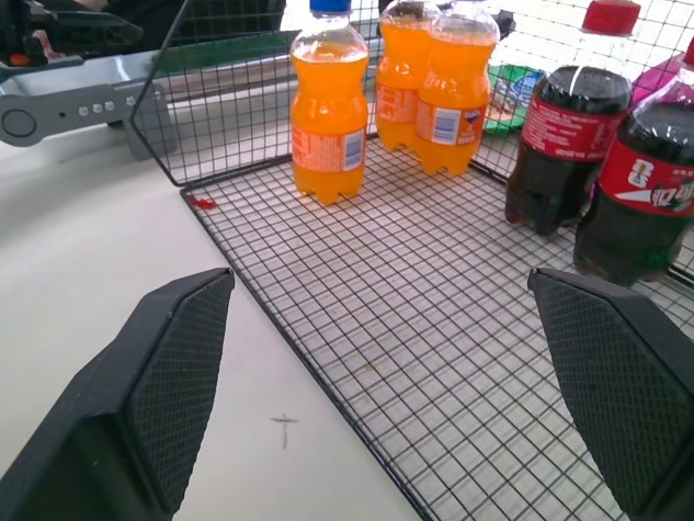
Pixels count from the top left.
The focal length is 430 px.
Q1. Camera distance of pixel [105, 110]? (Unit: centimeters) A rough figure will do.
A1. 38 cm

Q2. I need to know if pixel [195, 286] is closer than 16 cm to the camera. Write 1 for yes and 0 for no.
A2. 1

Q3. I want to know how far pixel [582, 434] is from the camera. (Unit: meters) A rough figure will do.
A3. 0.08 m

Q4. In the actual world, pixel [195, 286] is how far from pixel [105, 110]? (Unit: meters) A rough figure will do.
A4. 0.38 m

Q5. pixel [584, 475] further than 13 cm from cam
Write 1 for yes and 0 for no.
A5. 1

